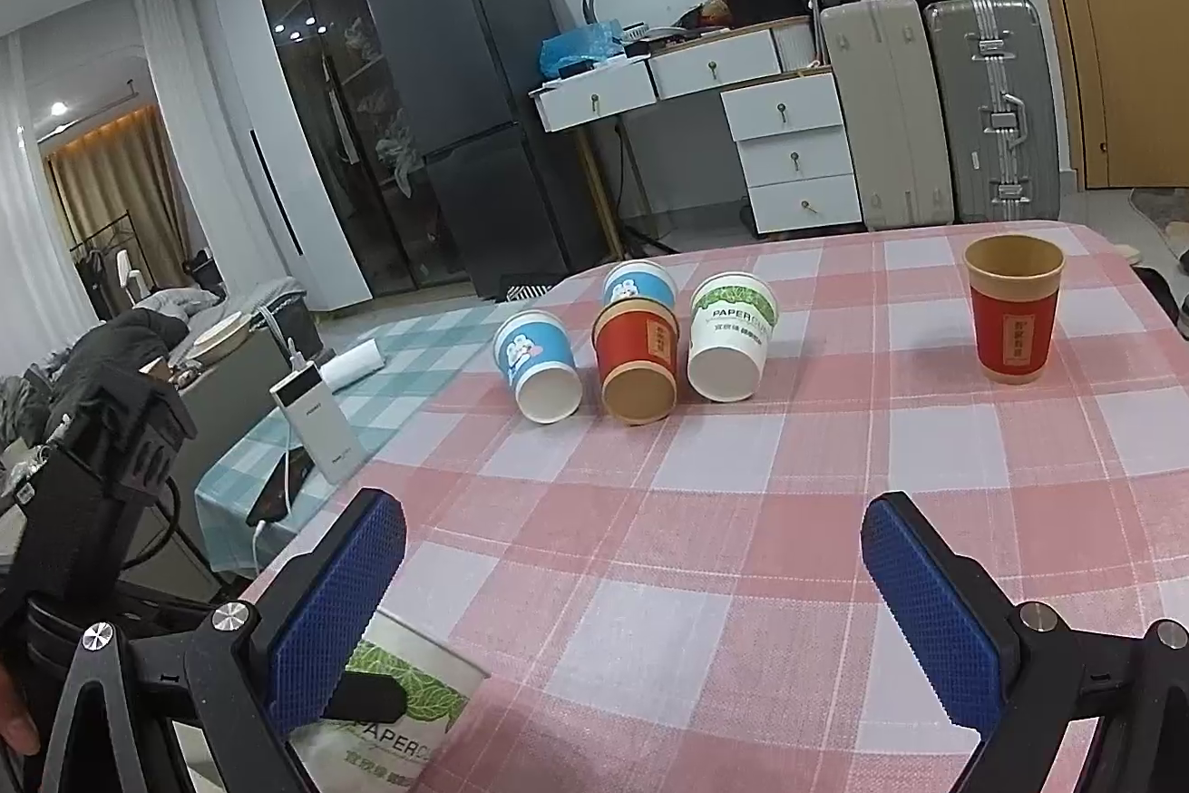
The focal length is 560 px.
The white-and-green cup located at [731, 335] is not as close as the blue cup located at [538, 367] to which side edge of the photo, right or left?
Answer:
Left.
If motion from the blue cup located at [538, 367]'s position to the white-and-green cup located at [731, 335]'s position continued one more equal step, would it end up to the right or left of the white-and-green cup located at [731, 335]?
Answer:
Right.
